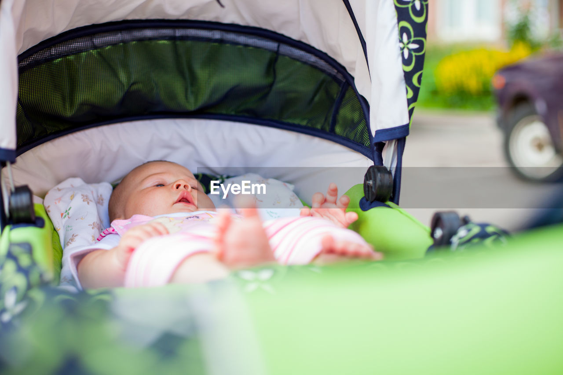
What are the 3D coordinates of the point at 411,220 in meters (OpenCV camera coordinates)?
(0.40, 0.10, 1.40)

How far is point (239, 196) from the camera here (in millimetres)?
2021

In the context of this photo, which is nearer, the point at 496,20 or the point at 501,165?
the point at 501,165

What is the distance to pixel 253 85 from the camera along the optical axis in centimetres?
228

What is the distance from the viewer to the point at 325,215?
1619 millimetres

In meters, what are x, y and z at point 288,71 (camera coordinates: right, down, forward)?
(0.03, -0.56, 2.22)

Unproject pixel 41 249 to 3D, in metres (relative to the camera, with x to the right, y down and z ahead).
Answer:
(-0.56, 0.14, 1.07)

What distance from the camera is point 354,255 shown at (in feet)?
3.54

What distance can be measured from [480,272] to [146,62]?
1808 mm

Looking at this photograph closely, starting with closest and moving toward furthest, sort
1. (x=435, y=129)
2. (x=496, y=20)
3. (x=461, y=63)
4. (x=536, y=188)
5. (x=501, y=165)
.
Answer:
1. (x=536, y=188)
2. (x=501, y=165)
3. (x=435, y=129)
4. (x=461, y=63)
5. (x=496, y=20)

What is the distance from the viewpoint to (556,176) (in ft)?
13.9

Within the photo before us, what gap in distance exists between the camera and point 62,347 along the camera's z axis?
817 millimetres

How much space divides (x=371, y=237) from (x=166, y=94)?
4.29 ft

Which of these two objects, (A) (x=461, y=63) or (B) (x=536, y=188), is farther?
(A) (x=461, y=63)

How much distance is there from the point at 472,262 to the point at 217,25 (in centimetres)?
170

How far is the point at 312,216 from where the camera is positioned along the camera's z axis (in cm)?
150

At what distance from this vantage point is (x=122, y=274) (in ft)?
4.10

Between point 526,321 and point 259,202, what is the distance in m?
1.44

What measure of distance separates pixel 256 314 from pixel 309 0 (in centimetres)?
147

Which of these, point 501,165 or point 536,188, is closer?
point 536,188

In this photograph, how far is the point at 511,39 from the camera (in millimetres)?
10234

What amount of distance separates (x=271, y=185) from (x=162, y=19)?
92 centimetres

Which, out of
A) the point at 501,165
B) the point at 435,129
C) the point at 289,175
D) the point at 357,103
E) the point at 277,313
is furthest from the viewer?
the point at 435,129
